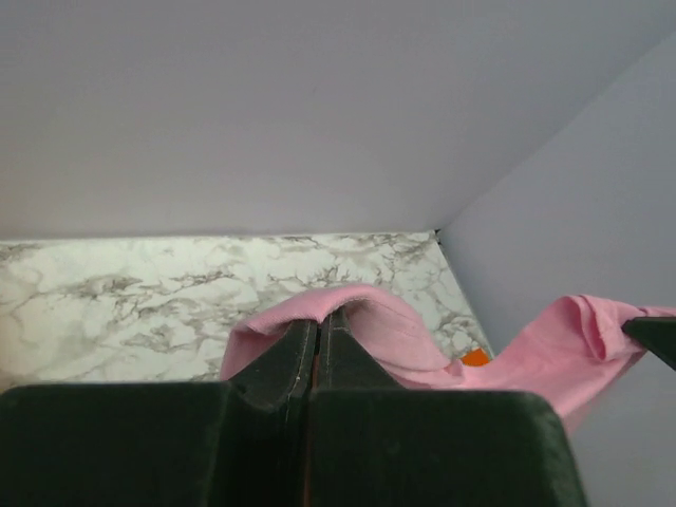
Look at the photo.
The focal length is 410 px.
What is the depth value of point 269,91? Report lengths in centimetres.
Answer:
48.9 cm
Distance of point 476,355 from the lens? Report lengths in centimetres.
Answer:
83.8 cm
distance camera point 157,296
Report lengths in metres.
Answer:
0.618 m
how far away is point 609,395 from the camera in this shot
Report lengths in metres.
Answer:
0.755 m
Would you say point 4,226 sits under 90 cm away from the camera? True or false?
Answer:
true
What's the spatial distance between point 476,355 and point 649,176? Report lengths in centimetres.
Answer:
43.9 cm
